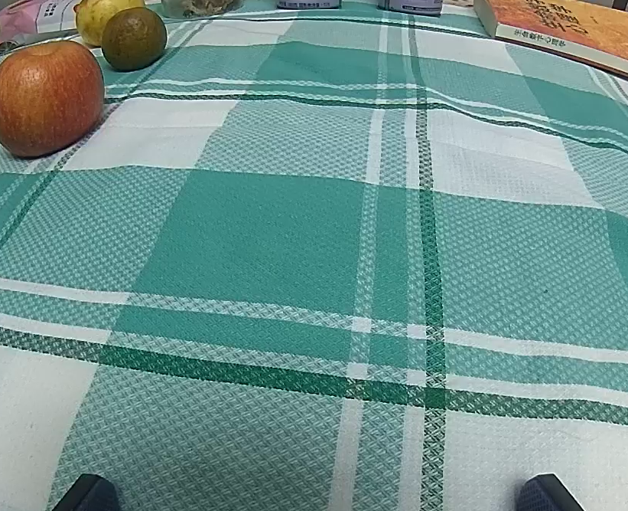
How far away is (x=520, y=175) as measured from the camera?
0.204 m

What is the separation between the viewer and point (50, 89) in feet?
0.668

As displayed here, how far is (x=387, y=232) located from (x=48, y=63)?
0.192m

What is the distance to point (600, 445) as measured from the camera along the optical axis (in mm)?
109

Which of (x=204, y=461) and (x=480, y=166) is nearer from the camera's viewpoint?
(x=204, y=461)

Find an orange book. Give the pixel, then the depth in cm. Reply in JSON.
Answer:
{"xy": [576, 27], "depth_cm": 36.9}

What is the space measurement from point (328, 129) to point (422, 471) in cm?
16.9

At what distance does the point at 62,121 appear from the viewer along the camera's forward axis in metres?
0.215

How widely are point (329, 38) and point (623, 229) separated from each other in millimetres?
257

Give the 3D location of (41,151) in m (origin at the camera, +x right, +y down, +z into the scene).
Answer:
(-0.145, -0.062, 0.220)

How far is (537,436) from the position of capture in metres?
0.113

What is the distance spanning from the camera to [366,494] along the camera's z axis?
0.338ft

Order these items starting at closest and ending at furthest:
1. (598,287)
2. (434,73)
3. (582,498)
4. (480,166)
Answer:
1. (582,498)
2. (598,287)
3. (480,166)
4. (434,73)

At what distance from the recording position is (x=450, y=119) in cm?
24.1

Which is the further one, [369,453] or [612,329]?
[612,329]

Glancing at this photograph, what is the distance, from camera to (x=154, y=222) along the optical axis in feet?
0.586

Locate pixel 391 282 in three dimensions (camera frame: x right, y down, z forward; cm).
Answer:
(2.5, 0.9, 15.4)

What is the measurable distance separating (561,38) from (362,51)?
0.628ft
